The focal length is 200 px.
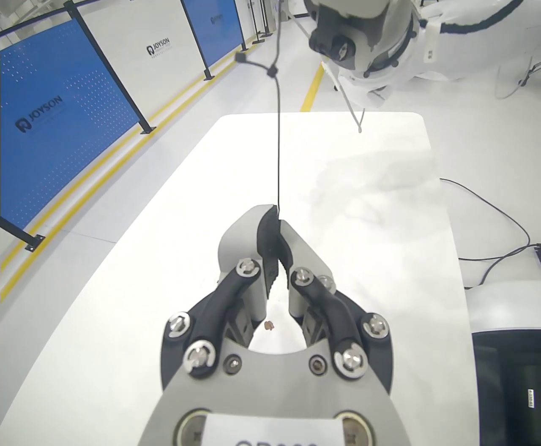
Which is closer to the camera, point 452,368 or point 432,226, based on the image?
point 452,368

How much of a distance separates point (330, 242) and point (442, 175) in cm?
124.6

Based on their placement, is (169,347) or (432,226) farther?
(432,226)

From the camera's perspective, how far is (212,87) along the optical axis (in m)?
2.590

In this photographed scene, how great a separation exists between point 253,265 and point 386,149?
1.514 ft

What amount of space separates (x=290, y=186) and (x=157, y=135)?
7.303 feet

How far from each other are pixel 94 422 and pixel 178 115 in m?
2.671

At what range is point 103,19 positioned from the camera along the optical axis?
152.9cm

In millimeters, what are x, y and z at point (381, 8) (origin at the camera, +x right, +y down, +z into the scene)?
(57, -116, 98)

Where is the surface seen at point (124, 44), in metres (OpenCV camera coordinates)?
(-1.414, -1.686, 1.750)

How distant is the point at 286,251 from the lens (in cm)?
10.9

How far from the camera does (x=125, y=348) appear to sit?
274mm

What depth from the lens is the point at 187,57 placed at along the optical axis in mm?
2363

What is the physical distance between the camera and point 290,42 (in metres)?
3.168

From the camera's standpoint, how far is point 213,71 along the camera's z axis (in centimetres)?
284.9

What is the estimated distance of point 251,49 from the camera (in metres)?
3.259

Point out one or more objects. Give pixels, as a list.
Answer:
- thin black zip tie (278, 161)

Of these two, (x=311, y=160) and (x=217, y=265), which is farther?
(x=311, y=160)
